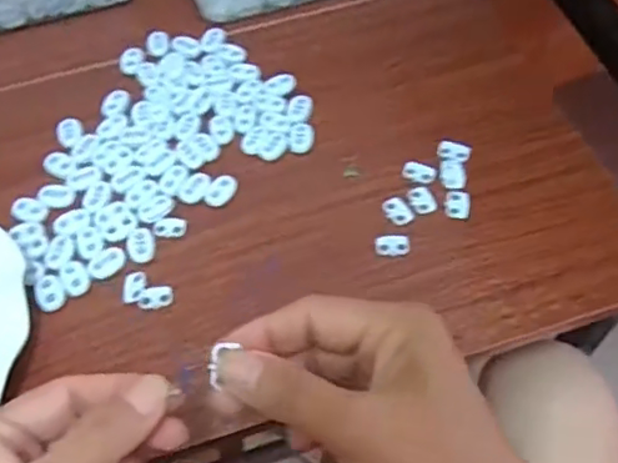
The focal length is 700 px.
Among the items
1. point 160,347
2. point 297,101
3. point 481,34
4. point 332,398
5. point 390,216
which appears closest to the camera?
point 332,398

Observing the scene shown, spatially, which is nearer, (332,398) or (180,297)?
(332,398)

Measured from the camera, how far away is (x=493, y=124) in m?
0.475

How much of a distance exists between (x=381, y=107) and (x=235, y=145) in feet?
0.348

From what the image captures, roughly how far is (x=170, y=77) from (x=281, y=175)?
116mm

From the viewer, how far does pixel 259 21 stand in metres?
0.521

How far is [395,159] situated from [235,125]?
4.26 inches

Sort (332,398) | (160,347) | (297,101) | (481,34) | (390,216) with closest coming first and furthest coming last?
1. (332,398)
2. (160,347)
3. (390,216)
4. (297,101)
5. (481,34)

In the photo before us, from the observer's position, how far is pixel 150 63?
0.495 m

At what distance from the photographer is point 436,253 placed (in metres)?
0.413

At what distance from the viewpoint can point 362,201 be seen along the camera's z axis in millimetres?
433

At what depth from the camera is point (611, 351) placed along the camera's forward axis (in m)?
1.015

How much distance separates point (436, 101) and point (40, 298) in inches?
11.45

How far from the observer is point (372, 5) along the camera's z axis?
540 millimetres

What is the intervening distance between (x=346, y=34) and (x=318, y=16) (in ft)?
0.087

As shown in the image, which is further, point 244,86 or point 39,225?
point 244,86

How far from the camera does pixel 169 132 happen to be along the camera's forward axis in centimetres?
46.1

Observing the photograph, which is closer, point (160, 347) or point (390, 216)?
point (160, 347)

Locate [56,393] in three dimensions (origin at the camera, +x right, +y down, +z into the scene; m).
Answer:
(-0.100, 0.064, 0.274)

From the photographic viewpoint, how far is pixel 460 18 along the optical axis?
53.7 cm

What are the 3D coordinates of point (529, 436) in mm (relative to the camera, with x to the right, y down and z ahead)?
(139, 129, 441)

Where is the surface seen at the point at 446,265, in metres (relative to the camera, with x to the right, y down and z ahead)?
(0.080, 0.020, 0.409)

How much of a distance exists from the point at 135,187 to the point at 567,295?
0.266m
